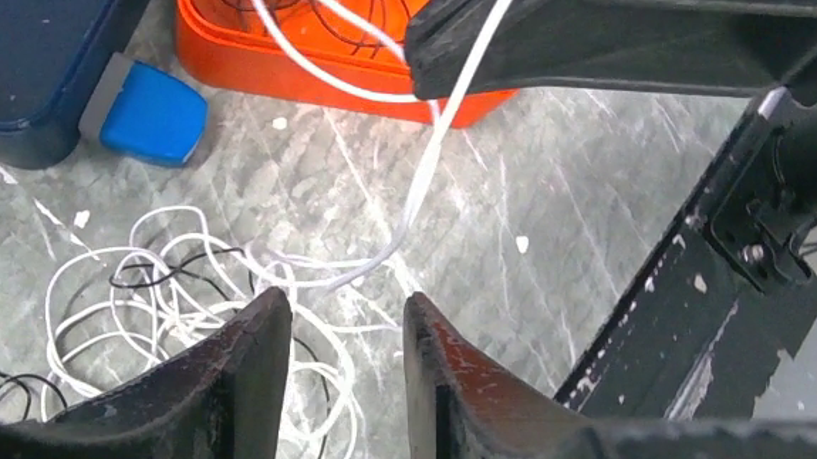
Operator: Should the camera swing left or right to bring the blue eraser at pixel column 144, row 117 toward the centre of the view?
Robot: left
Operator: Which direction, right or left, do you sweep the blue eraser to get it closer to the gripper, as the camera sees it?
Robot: right
